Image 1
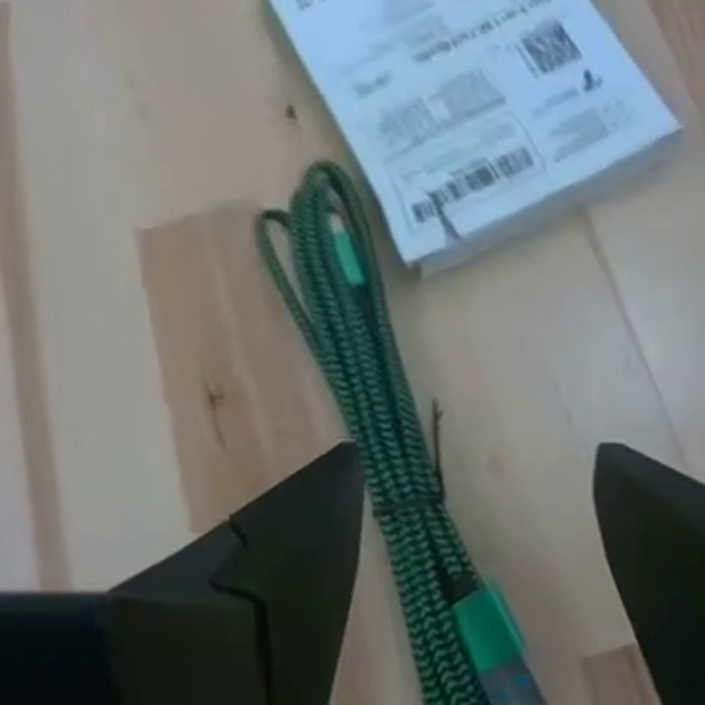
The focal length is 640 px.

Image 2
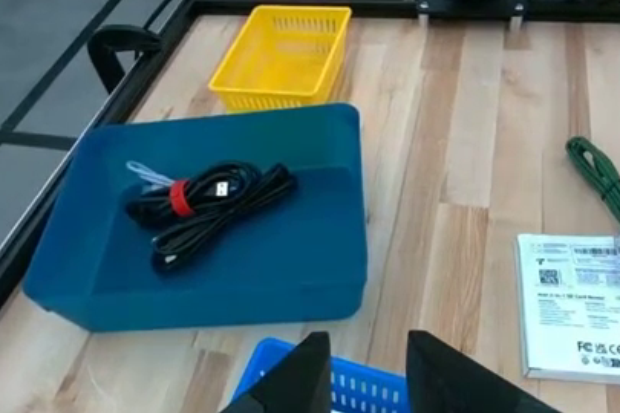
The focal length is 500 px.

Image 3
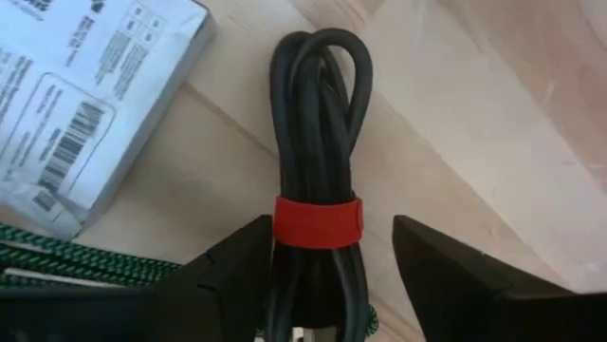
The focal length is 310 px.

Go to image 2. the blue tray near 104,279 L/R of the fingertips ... Left
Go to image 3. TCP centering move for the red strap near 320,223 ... Left: 6 millimetres, up: 9 millimetres
